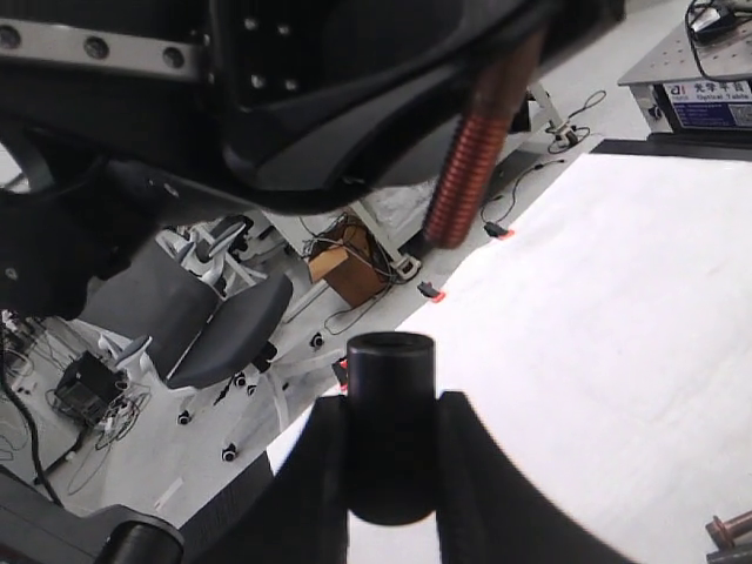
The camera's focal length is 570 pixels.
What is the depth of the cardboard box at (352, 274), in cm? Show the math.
Physical span ≈ 36.6 cm
Edges: (326, 234), (368, 299)
Apparent span = √((368 − 326)² + (299 − 234)²) = 77 px
Depth = focal length × physical span ÷ apparent span = 570 × 36.6 ÷ 77 = 270.9 cm
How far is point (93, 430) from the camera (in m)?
3.649
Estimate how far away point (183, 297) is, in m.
2.422
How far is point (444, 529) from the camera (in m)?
0.095
